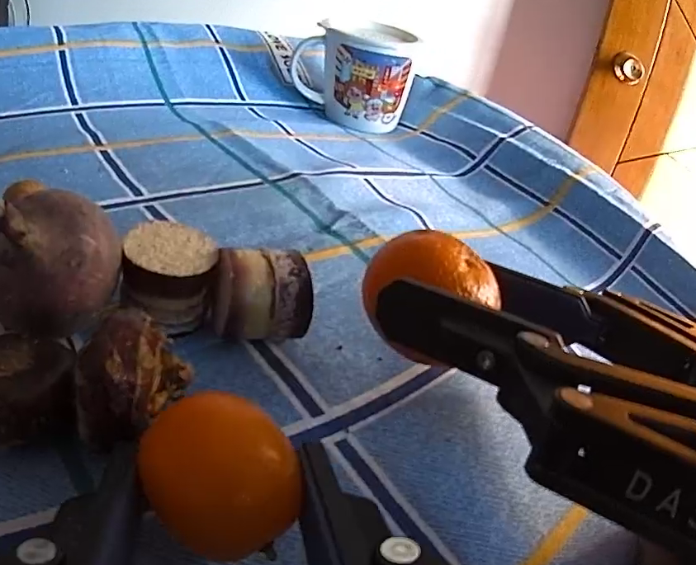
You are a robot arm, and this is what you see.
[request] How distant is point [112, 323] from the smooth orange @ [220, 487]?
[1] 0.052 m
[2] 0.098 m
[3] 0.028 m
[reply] 1
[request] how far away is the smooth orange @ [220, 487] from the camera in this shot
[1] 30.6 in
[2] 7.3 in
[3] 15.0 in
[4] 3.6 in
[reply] 4
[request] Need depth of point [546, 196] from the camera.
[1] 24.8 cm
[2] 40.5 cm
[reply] 2
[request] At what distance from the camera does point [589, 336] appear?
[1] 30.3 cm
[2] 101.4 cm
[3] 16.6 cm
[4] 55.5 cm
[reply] 3
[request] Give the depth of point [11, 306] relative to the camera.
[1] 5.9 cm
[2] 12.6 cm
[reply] 2
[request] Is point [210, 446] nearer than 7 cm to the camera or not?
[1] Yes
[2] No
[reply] 2
